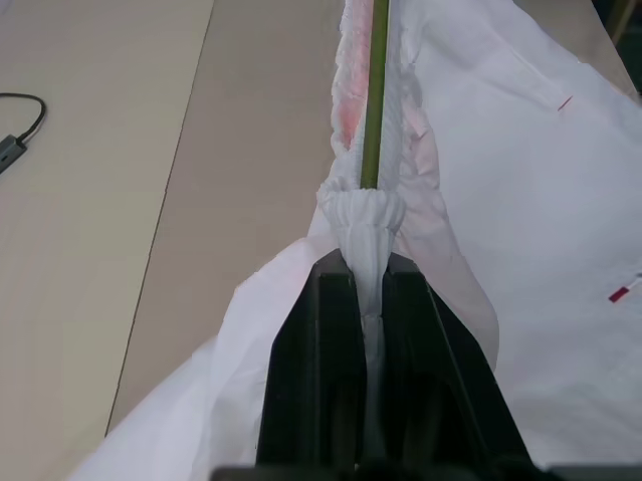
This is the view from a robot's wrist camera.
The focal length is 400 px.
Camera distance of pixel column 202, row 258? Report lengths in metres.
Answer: 0.295 m
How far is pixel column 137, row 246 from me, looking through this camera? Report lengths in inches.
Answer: 12.4 in
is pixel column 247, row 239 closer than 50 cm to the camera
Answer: yes
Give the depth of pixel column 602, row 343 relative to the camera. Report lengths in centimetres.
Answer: 20.7 cm
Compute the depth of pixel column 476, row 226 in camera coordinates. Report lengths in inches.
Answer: 10.0 in
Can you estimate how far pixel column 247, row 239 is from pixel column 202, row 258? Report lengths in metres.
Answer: 0.037 m
